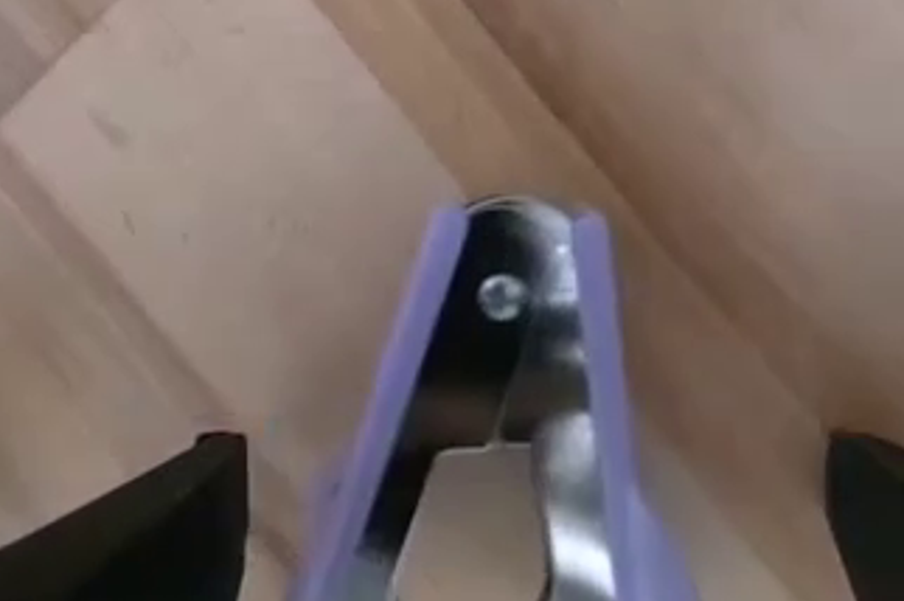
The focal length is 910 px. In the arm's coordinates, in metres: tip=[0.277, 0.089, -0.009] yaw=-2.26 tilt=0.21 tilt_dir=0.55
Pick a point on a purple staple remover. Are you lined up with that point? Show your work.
Purple staple remover: at (501, 366)
Spot straight below the gripper: (552, 481)
Gap right in the image ≈ -0.006 m
Gap up in the image ≈ 0.016 m
Image right, in the arm's axes = (cos(yaw), sin(yaw)) = (cos(-2.26), sin(-2.26)) = (-0.636, -0.772)
Image up, in the arm's axes = (-sin(yaw), cos(yaw)) = (0.772, -0.636)
Move = gap right × image right + gap up × image up = -0.006 × (-0.636, -0.772) + 0.016 × (0.772, -0.636) = (0.016, -0.006) m
Target = tip + move = (0.277, 0.089) + (0.016, -0.006) = (0.293, 0.083) m
Length of the move = √(0.016² + (-0.006)²) = 0.017 m
Lined up (within 0.02 m)? 0.017 < 0.02, so yes
